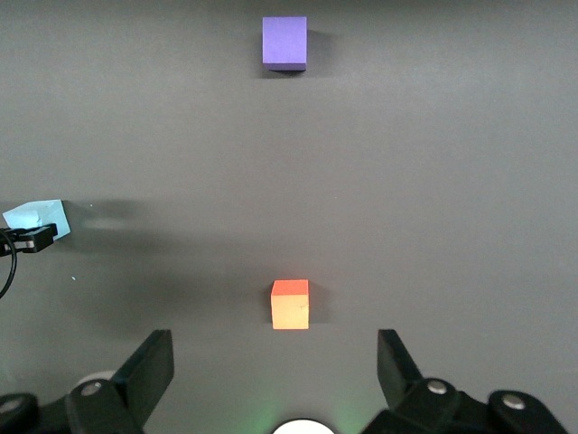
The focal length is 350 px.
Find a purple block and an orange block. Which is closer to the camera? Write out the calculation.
Purple block: pixel (284, 42), depth ≈ 48.2 cm
Orange block: pixel (290, 306), depth ≈ 57.6 cm
Comparison: 48.2 < 57.6
Closer: purple block
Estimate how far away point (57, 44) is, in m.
0.553
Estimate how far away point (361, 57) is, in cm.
53.3
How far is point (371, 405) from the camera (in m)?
0.680
